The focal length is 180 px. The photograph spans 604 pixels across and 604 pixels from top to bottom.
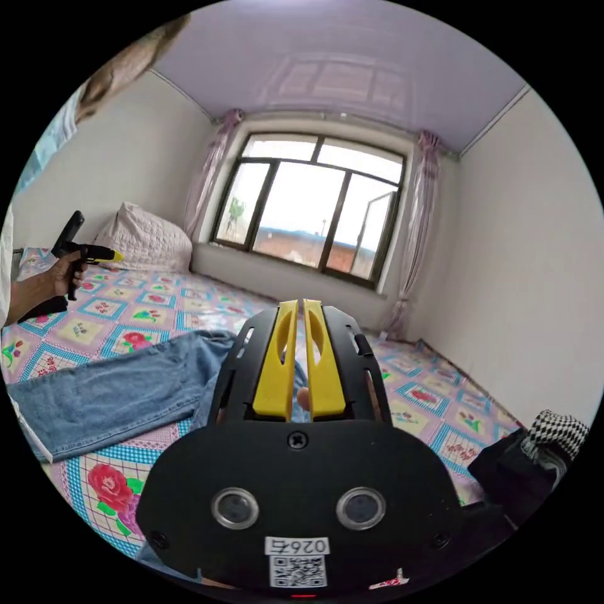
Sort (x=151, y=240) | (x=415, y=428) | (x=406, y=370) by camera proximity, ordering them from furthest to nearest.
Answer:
(x=151, y=240), (x=406, y=370), (x=415, y=428)

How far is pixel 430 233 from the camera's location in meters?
1.318

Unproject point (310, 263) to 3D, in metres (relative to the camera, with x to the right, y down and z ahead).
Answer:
(0.075, -0.435, 1.822)

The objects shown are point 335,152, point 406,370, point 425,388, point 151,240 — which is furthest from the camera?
point 335,152

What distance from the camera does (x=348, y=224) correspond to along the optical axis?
5.607 feet

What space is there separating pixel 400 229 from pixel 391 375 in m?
1.344

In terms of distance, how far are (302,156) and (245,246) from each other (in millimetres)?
1293

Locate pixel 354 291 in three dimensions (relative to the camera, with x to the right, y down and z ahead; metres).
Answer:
(0.473, -0.129, 1.590)

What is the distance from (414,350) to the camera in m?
1.355

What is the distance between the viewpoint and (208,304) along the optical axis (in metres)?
1.024

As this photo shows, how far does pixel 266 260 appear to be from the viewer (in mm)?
1681

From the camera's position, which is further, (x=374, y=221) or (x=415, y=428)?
(x=374, y=221)

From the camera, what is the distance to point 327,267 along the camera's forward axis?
5.844ft

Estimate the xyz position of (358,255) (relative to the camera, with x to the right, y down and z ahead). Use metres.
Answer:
(0.573, -0.524, 1.750)

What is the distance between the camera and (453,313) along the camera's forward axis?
3.815 feet

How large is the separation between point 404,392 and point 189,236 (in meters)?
2.411

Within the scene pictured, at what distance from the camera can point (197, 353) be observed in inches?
19.74

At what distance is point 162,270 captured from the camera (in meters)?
1.397

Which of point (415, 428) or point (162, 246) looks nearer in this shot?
point (415, 428)

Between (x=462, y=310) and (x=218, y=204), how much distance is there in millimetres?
2778

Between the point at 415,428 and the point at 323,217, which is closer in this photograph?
the point at 415,428

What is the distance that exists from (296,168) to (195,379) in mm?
2207

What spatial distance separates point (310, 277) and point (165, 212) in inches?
77.45
